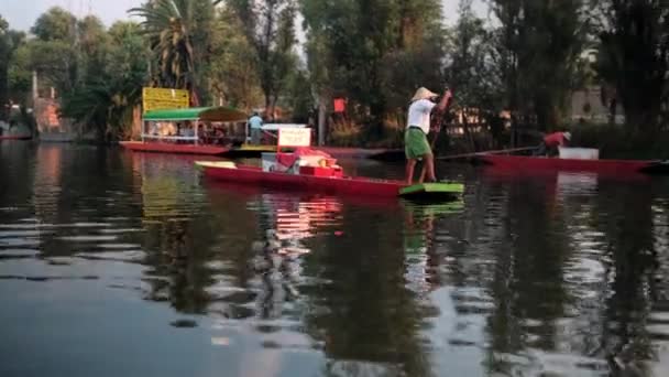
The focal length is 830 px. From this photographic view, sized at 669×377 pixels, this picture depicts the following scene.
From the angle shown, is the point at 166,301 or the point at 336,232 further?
the point at 336,232

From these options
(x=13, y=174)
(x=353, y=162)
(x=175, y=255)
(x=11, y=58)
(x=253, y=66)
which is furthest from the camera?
(x=11, y=58)

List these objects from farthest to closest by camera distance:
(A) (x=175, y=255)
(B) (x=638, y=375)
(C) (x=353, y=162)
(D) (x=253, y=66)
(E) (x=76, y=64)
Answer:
(E) (x=76, y=64)
(D) (x=253, y=66)
(C) (x=353, y=162)
(A) (x=175, y=255)
(B) (x=638, y=375)

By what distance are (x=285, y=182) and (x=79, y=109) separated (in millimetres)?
41310

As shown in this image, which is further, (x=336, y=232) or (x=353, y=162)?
(x=353, y=162)

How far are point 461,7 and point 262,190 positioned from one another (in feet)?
59.6

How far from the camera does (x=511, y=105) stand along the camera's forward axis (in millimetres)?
29172

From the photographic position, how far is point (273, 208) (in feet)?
38.8

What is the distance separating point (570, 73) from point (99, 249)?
23112 mm

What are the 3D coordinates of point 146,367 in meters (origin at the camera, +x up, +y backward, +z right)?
(-0.94, -4.36, -0.98)

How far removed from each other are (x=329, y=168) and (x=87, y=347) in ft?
33.4

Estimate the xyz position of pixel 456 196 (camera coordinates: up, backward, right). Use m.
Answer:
(-0.13, -13.19, 1.93)

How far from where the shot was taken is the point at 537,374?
4.26 metres

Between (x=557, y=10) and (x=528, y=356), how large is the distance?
25.2 m

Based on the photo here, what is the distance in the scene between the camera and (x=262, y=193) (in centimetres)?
1427

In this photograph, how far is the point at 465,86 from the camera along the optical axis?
30.3 m

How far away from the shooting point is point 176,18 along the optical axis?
160ft

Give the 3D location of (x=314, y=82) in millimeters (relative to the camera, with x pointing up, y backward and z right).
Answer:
(5084, -39781, -975)

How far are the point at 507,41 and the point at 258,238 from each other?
22153mm

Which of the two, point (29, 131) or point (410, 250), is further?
point (29, 131)

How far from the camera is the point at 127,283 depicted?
6438 millimetres

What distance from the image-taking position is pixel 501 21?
96.3 feet

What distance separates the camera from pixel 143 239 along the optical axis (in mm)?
8789
